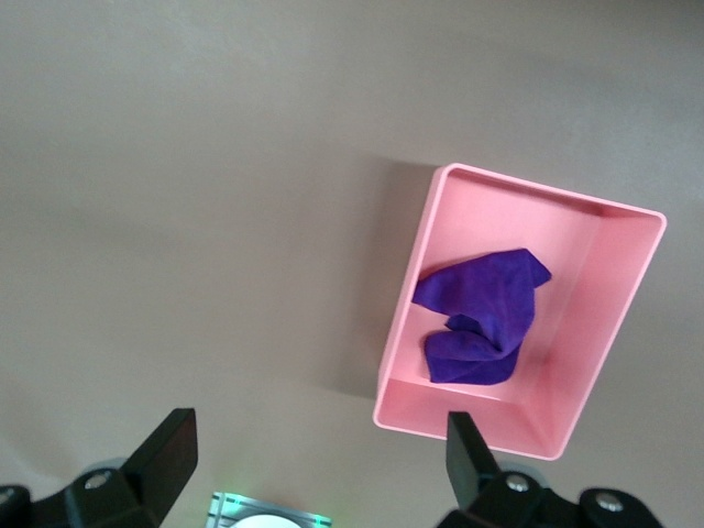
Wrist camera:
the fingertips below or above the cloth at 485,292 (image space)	Below.
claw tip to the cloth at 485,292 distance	403 millimeters.
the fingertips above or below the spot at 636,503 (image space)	Above.
